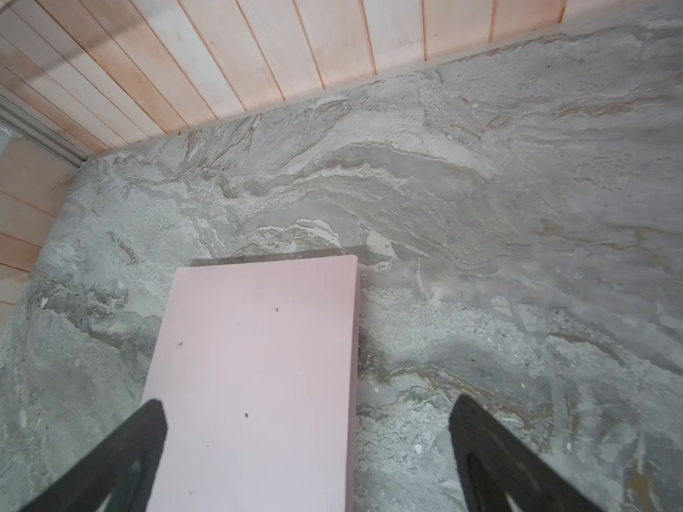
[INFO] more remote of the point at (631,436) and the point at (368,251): The point at (368,251).
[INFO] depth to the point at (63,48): 39.2 cm.
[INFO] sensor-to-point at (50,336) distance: 40.2 cm.
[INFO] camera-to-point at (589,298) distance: 23.3 cm.
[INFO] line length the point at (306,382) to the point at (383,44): 39.1 cm.
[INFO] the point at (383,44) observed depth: 37.6 cm.
